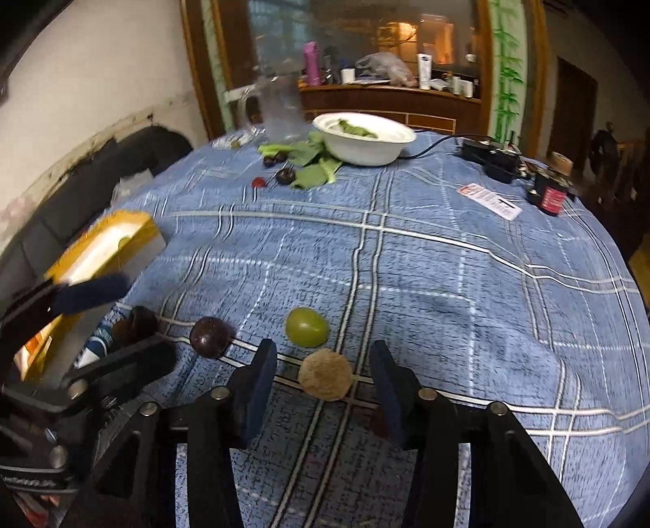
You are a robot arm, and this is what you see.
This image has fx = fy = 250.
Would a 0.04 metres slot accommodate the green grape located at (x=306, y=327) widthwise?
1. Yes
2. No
1. Yes
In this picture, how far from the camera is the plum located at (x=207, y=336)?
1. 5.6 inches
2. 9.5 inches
1. 5.6 inches
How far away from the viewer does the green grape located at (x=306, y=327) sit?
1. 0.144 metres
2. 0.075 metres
1. 0.144 metres
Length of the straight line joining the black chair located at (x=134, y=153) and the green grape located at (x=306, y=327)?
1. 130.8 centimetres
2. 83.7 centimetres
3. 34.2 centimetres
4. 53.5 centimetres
1. 130.8 centimetres
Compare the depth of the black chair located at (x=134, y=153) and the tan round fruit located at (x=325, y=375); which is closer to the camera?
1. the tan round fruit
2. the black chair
1. the tan round fruit
